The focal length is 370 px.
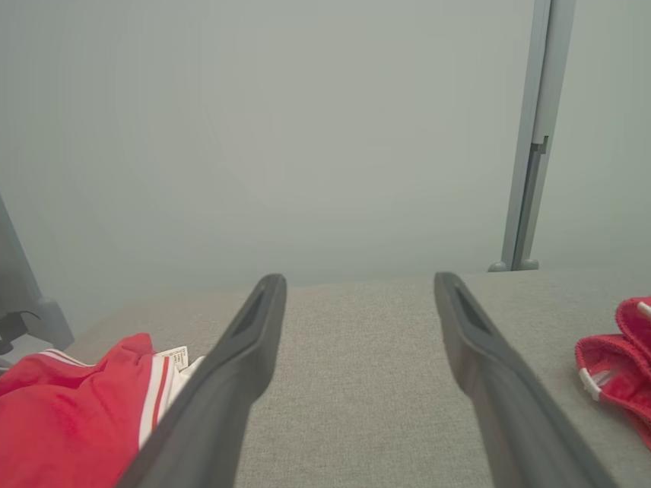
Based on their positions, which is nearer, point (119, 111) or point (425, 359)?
point (425, 359)

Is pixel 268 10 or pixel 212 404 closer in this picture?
pixel 212 404

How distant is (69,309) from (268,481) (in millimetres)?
784

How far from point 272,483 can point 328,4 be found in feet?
2.191

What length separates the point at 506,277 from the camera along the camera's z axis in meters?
0.478

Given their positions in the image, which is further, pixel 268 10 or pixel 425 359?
pixel 268 10

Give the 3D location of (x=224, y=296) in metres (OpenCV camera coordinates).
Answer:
(-0.134, 0.071, 0.514)

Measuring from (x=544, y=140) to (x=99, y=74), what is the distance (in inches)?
31.96

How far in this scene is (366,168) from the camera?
719mm

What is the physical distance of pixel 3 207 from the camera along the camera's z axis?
29.42 inches

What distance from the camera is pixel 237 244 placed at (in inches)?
30.72

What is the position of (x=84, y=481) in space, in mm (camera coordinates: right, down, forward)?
(-143, 141, 225)

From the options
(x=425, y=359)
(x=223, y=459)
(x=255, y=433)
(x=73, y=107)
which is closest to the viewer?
(x=223, y=459)

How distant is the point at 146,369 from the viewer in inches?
12.18

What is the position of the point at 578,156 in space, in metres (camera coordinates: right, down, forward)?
(0.511, -0.178, 0.705)

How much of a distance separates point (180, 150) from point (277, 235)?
0.232 meters

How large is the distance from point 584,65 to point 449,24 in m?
0.269

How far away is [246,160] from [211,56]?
176 mm

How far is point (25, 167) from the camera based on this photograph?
720 millimetres

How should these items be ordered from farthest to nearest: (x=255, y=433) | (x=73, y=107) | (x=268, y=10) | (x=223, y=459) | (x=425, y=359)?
(x=73, y=107) > (x=268, y=10) > (x=425, y=359) > (x=255, y=433) > (x=223, y=459)

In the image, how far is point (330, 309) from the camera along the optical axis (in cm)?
44.5

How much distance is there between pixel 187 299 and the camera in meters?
0.519

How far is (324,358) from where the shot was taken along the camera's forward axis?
1.165 ft
